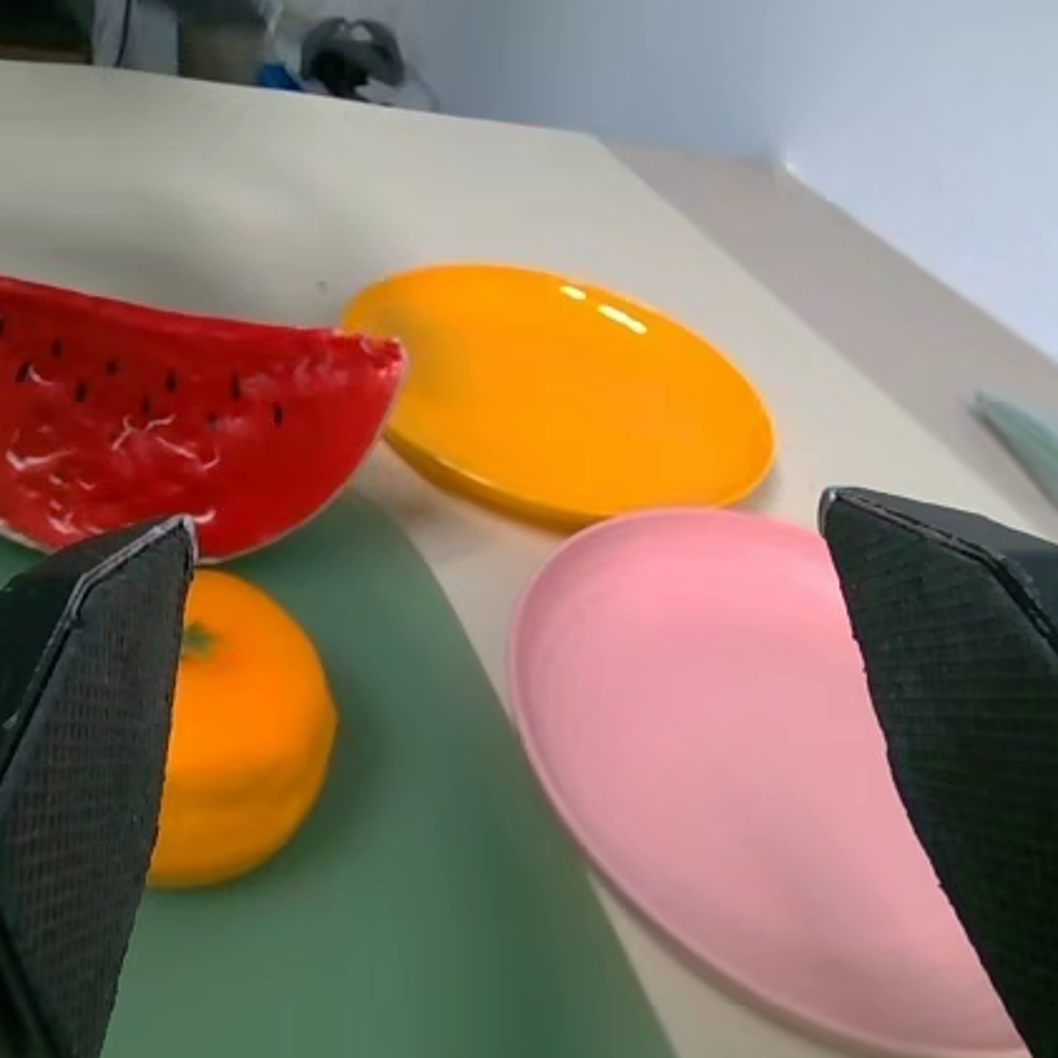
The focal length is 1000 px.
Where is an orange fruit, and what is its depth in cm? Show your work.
Location: (255, 709)
Edges: (231, 876), (270, 600)
Size in pixels = sqrt((270 - 231)^2 + (876 - 600)^2) = 279 px
Real size ≈ 6.1 cm
Depth = focal length * real size / size in pixels = 1000 * 6.1 / 279 = 21.9 cm
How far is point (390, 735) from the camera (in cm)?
27.9
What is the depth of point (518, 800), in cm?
27.1
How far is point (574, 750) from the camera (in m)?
0.29
